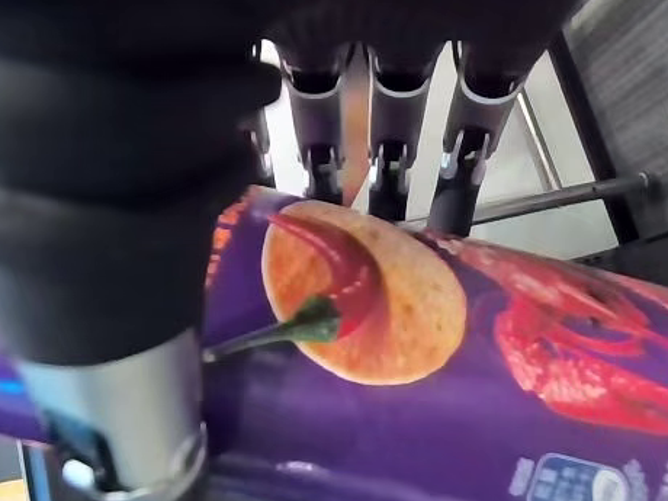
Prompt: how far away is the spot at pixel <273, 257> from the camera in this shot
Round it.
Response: 9 cm.

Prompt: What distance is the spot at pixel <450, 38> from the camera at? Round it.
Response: Somewhere near 8 cm.

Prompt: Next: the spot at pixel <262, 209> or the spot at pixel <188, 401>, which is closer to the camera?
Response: That's the spot at pixel <188, 401>.

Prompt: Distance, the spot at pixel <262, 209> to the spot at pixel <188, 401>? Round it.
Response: approx 4 cm

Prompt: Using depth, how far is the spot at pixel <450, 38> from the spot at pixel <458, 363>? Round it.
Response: My estimate is 6 cm.

